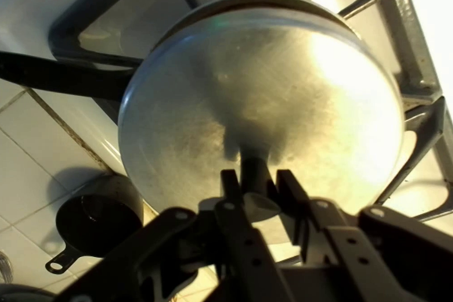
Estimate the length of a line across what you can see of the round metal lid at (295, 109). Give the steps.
Physical size ≈ 13.8 cm
Edge pixels: (121, 108), (402, 111)
Apparent size = sqrt((402 - 121)^2 + (111 - 108)^2) = 281 px
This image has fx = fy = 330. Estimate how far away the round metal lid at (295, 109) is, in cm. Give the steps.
Distance = focal length * physical size / apparent size = 330 * 13.8 / 281 = 16.2 cm
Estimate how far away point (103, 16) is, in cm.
27.3
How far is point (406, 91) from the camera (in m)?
0.28
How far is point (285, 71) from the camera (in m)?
0.15
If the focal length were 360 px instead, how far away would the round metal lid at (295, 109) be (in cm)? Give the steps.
Distance = focal length * physical size / apparent size = 360 * 13.8 / 281 = 17.7 cm
